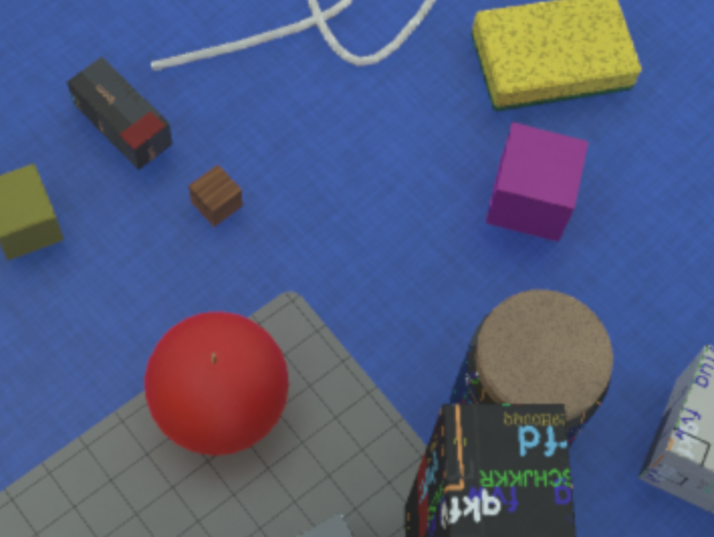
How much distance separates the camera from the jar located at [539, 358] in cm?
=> 72 cm
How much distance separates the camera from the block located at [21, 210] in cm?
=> 82 cm
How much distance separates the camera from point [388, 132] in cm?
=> 90 cm
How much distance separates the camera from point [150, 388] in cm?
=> 76 cm
